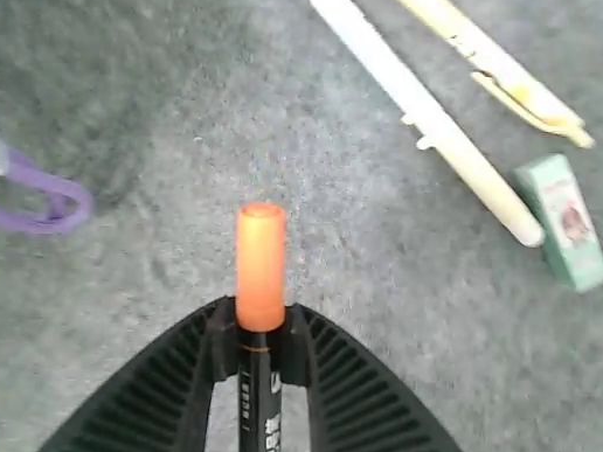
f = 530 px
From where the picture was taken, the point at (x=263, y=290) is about 12.2 cm away.
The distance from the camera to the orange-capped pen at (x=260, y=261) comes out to 12.0 cm.
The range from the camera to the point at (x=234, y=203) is 22.4 cm.
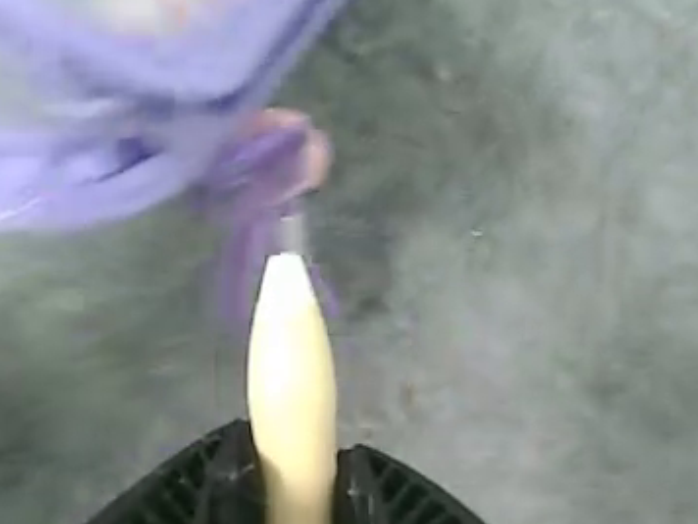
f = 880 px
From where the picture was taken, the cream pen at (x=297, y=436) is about 11.6 cm away.
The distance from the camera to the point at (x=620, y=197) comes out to 29.1 cm.
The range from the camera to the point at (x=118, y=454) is 28.3 cm.
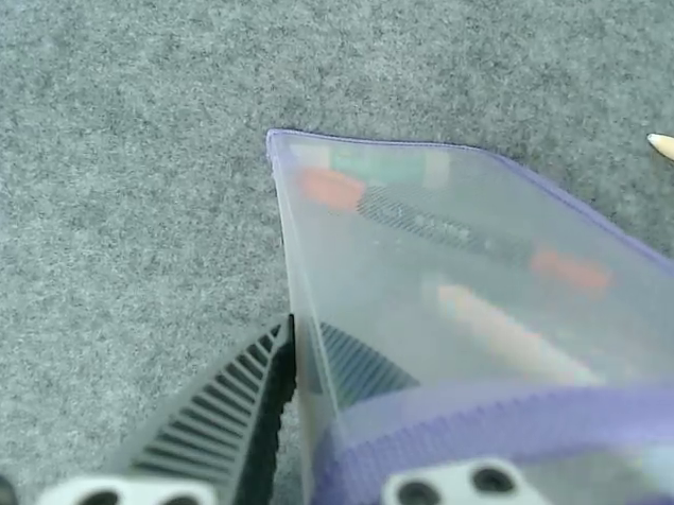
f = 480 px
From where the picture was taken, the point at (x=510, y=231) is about 24.5 cm away.
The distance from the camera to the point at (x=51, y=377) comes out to 24.5 cm.
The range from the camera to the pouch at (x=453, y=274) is 21.8 cm.
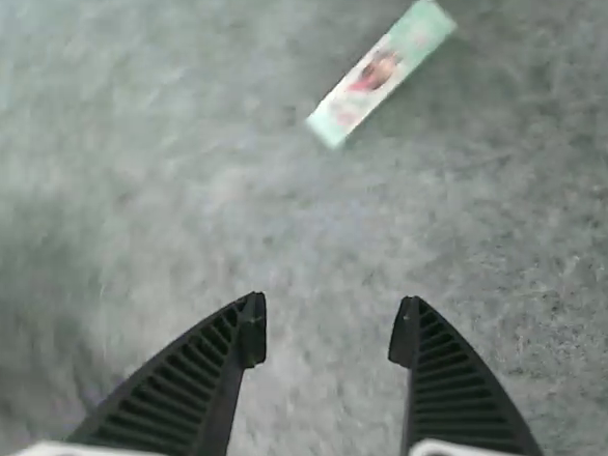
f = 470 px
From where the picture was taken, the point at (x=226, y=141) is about 20.2 cm away.
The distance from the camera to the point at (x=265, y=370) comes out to 21.4 cm.
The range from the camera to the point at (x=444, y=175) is 19.2 cm.
